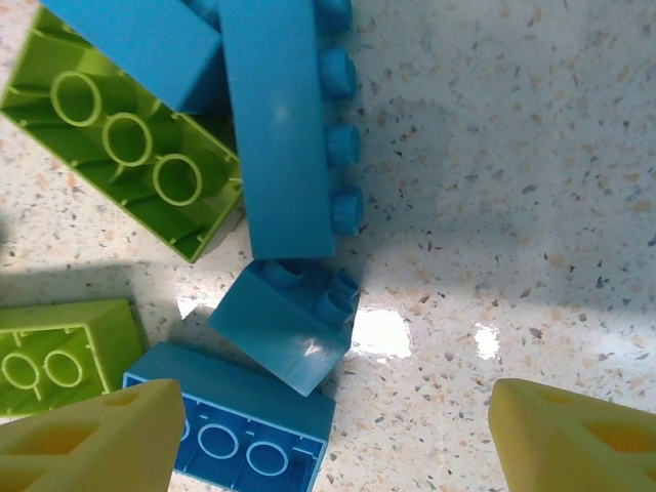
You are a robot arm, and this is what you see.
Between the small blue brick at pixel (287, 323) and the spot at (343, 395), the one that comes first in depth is the small blue brick at pixel (287, 323).
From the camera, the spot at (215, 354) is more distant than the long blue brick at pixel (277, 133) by 5.5 centimetres.
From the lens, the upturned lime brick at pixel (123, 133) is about 10.4 centimetres away.
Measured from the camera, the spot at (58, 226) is 13.5 centimetres away.
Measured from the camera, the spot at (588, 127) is 10.3 centimetres away.
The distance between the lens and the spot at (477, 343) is 12.5 centimetres.
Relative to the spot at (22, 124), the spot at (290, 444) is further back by 2.1 centimetres.
